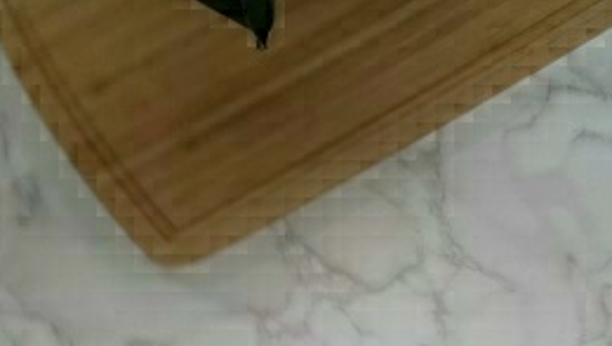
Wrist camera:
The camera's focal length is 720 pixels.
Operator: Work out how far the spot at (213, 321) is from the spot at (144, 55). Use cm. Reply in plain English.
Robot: The spot at (213, 321) and the spot at (144, 55) are 17.0 cm apart.
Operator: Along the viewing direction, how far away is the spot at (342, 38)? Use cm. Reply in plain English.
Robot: The range from the camera to the spot at (342, 38) is 45.0 cm.
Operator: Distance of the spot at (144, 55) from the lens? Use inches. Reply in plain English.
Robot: From the lens, the spot at (144, 55) is about 17.8 in away.
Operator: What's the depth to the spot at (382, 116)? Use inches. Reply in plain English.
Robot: In this image, the depth of the spot at (382, 116) is roughly 17.6 in.
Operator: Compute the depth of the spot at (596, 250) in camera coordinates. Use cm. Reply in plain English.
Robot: From where the picture was taken, the spot at (596, 250) is about 44.8 cm away.
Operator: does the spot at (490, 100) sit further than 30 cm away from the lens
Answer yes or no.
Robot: Yes.
